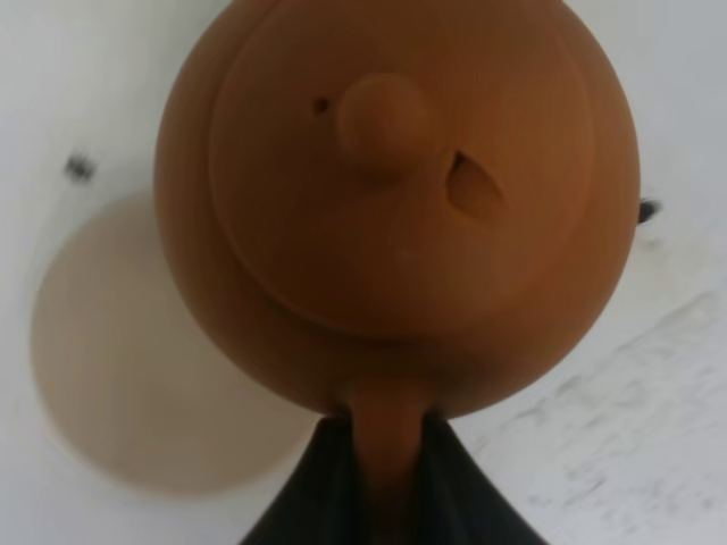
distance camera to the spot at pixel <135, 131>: 28.7 centimetres
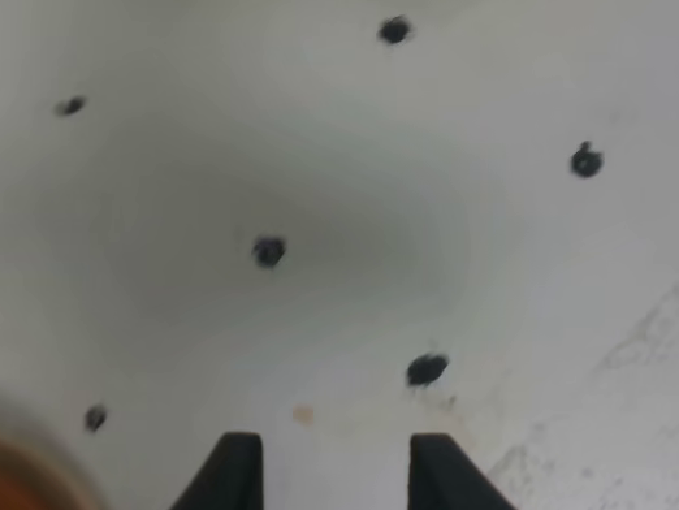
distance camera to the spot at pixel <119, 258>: 26.4 centimetres
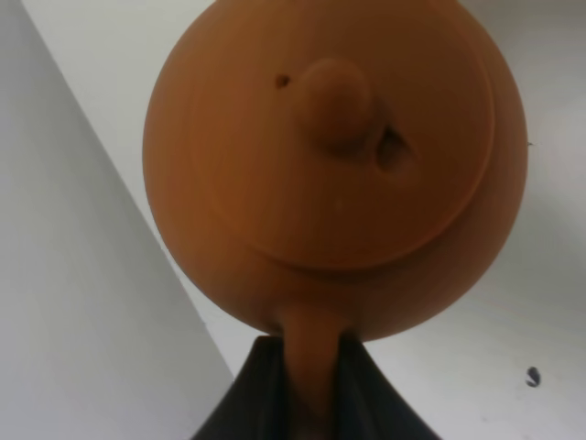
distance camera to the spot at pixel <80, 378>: 42.2 centimetres
